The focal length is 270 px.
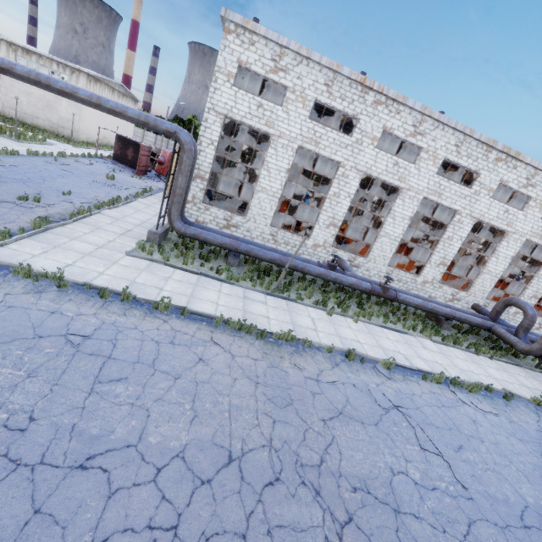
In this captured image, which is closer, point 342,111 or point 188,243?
point 188,243

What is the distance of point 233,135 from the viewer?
3112 centimetres

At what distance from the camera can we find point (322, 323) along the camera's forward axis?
37.8 feet

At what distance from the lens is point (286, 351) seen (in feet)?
28.8

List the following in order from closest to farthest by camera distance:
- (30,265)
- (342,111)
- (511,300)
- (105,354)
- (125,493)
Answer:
(125,493)
(105,354)
(30,265)
(342,111)
(511,300)

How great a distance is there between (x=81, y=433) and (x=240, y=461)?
278 cm

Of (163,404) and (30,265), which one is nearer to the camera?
(163,404)

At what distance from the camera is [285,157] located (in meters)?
16.3

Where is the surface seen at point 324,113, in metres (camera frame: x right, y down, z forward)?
(4.99, -14.57, 25.14)

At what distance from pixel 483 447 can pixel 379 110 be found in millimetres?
16514

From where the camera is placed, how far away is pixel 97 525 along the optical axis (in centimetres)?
362

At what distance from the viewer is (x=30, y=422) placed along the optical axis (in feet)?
14.6

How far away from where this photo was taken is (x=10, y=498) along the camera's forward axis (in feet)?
11.7

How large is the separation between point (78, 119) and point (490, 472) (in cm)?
4510

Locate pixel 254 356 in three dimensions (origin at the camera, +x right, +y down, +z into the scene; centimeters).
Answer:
(-48, 252, 795)

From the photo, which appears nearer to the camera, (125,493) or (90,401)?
(125,493)

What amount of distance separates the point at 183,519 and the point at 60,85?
14498 mm

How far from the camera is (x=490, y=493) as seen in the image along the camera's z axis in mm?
6398

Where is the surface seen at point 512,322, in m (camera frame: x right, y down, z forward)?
(19.98, 4.23, 22.39)

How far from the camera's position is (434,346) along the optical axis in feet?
44.0

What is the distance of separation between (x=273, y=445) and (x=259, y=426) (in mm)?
466

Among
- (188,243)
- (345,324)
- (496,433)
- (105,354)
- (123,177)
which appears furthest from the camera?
(123,177)

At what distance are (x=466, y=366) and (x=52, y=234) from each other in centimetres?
1867
